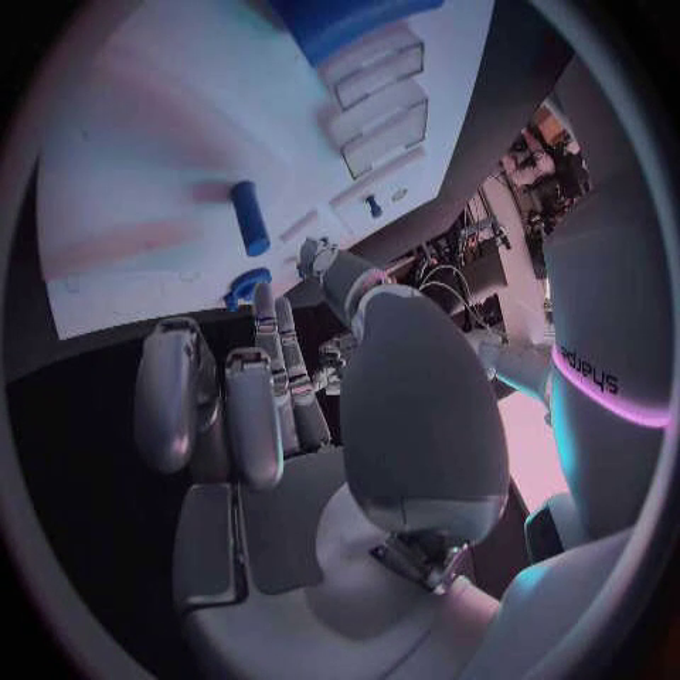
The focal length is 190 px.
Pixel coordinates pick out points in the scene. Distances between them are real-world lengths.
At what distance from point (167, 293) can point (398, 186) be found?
28.5cm

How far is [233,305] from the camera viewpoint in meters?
0.260

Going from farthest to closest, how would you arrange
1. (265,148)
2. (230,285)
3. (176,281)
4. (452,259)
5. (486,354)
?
(452,259) > (486,354) > (230,285) > (176,281) > (265,148)

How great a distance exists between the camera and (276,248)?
0.221 meters

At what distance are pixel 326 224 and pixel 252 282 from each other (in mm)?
114

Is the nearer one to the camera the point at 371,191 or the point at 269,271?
the point at 371,191

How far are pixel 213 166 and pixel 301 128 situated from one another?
2.29 inches

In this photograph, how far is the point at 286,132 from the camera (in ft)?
0.298

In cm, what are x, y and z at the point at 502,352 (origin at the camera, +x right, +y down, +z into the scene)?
(48.6, 3.0, 43.7)

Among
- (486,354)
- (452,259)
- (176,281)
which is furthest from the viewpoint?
(452,259)

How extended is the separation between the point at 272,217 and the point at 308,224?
0.051 meters

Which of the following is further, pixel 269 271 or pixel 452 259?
pixel 452 259

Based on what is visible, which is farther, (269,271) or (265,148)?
(269,271)

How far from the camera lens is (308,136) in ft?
0.330

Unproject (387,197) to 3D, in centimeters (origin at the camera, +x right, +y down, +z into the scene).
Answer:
(6.5, -14.4, 21.3)

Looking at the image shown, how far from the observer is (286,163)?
115 mm

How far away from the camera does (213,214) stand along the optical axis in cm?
11.8

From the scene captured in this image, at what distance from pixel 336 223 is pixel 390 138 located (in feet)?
0.420

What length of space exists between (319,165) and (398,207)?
0.180 m

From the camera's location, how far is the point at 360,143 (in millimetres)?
103

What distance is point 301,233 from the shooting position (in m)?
0.211

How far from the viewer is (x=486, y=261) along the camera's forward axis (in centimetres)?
119.6

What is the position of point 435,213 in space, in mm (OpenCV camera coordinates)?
(231, -235, 374)
